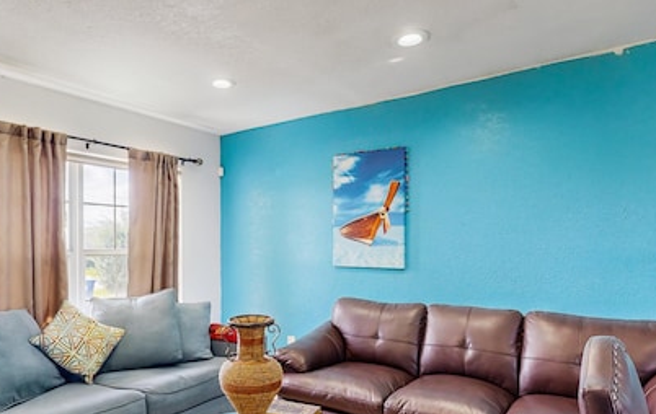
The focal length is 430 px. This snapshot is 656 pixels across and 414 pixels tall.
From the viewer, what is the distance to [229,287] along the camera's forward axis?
421 cm

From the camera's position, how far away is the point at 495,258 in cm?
283

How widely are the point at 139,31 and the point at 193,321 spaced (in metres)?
1.88

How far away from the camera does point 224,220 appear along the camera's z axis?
4325mm

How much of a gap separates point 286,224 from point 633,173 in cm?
258

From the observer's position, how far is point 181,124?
13.3 feet

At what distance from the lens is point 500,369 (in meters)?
2.41

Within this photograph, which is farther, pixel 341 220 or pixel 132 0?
pixel 341 220

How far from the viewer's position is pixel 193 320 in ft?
10.2

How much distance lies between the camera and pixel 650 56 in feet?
7.95

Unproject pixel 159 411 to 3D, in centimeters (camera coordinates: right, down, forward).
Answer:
(-97, 118, 240)

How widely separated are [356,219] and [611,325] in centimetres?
185

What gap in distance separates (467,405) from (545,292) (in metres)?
1.02

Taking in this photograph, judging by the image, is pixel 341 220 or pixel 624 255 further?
pixel 341 220

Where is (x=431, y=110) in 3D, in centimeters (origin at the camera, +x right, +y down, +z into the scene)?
(75, -69, 318)

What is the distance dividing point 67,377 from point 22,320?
42 cm

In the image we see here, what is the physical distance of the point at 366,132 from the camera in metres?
3.49

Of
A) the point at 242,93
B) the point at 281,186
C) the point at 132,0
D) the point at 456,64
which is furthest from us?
the point at 281,186

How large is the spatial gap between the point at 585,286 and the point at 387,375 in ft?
4.28

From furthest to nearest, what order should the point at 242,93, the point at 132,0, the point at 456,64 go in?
the point at 242,93 → the point at 456,64 → the point at 132,0

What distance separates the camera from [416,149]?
322cm

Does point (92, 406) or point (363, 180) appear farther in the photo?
point (363, 180)

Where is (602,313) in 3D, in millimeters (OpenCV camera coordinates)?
(1619, 633, 2441)
